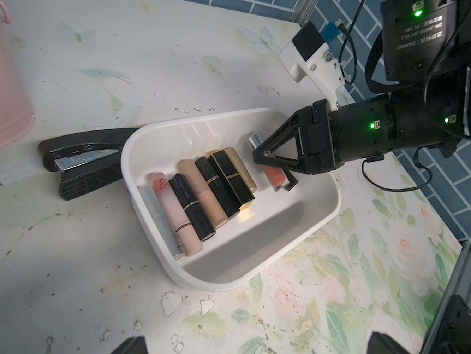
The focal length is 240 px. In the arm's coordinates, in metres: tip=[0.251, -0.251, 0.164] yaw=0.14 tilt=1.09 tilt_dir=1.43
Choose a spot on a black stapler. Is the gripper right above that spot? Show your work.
Black stapler: pixel (86, 162)
Where the gripper would land: (175, 351)
Error right in the picture ~ -0.111 m
Error up in the picture ~ 0.142 m
Picture right, in the arm's axes = (cos(yaw), sin(yaw)) = (cos(0.14), sin(0.14)) = (0.990, 0.140)
Picture up, in the arm's axes = (-sin(yaw), cos(yaw)) = (-0.140, 0.990)
Move = error right * picture right + error up * picture up = -0.111 * (0.990, 0.140) + 0.142 * (-0.140, 0.990) = (-0.130, 0.125) m
Goal = tip + move = (0.251, -0.251) + (-0.130, 0.125) = (0.121, -0.126) m
Distance to move = sqrt((-0.130)**2 + 0.125**2) = 0.180 m
Lined up (within 0.02 m)? 0.180 >= 0.02, so no
